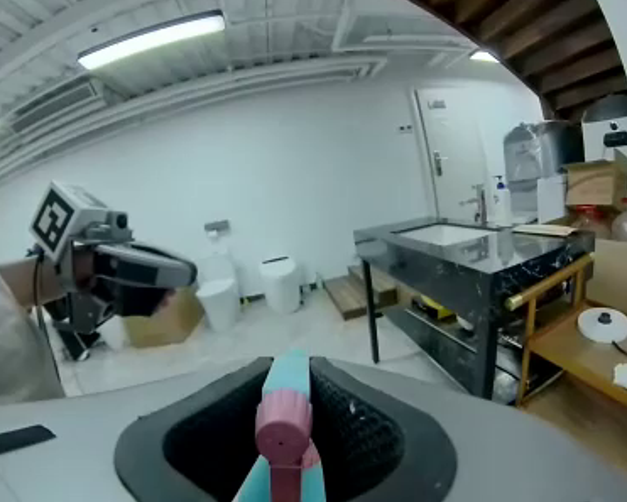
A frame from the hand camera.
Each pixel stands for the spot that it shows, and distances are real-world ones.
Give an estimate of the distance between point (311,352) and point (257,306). 124cm.
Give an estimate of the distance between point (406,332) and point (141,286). 127cm.
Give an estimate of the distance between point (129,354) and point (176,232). 146cm.
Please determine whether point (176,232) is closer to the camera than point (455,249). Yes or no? No.
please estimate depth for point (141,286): 23cm.
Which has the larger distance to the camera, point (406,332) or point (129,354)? Point (129,354).
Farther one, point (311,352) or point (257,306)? Point (257,306).
